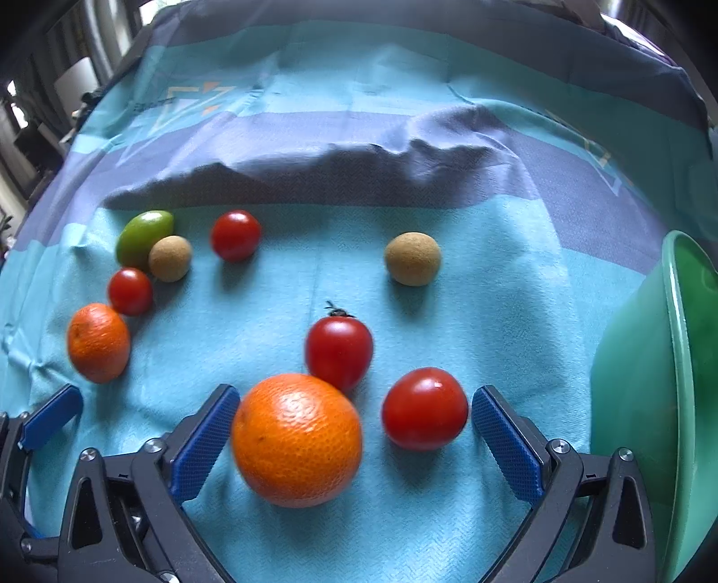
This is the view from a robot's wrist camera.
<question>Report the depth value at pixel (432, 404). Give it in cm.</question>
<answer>It's 8.5 cm away.</answer>
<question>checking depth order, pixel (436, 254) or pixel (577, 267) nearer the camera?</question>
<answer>Pixel (436, 254).</answer>
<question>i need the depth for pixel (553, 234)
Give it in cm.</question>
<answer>Its depth is about 10.9 cm.</answer>
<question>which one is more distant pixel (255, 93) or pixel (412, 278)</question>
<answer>That's pixel (255, 93).</answer>
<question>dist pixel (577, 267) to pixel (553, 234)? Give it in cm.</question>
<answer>Estimated: 6.1 cm.</answer>
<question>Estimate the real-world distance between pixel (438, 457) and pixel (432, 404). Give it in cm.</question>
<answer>3.4 cm</answer>
